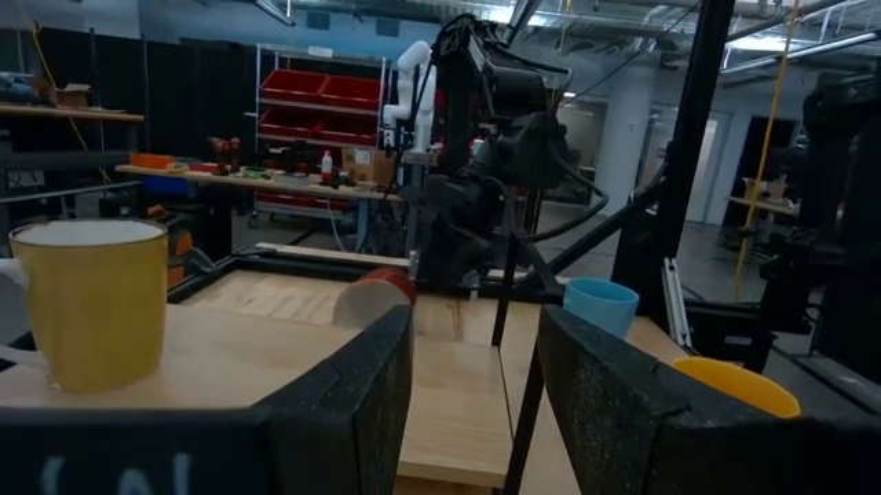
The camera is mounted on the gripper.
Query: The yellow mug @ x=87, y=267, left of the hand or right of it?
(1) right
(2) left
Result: (2) left
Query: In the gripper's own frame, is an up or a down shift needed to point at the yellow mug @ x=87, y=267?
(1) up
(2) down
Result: (2) down
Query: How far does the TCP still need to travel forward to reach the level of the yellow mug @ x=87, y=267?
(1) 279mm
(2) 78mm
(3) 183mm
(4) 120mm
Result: (3) 183mm
